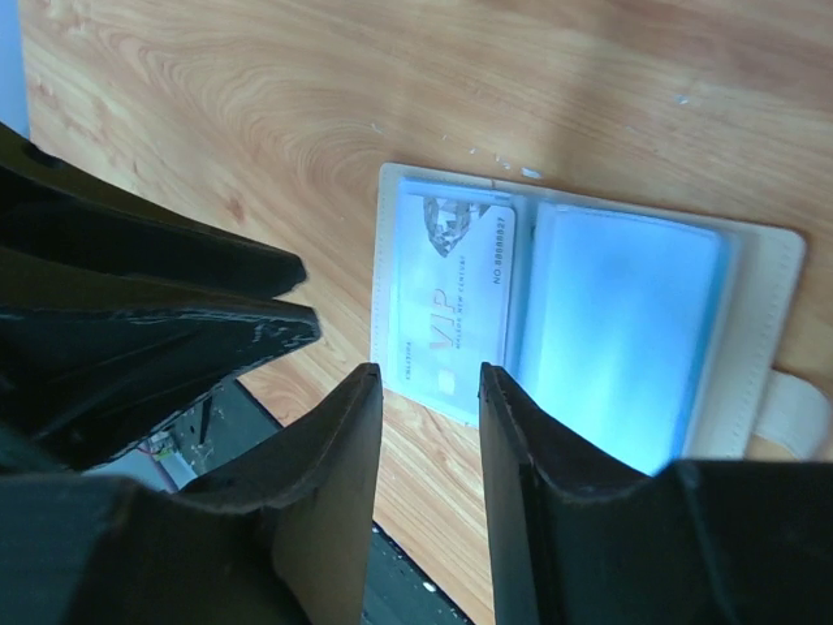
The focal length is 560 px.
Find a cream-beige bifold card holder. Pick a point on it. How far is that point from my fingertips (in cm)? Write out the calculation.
Where the fingertips would meet: pixel (406, 377), depth ≈ 14.9 cm
Cream-beige bifold card holder: pixel (616, 298), depth ≈ 18.3 cm
Ahead = object depth - fingertip depth = 18.3 - 14.9 = 3.4 cm
Right of the fingertips ≈ 6.7 cm
Down from the fingertips ≈ -2.1 cm
Distance = √(ahead² + right² + down²) = √(3.4² + 6.7² + (-2.1)²) = 7.8 cm
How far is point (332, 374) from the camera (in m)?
0.304
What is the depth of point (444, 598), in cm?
28.6
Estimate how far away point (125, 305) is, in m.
0.132
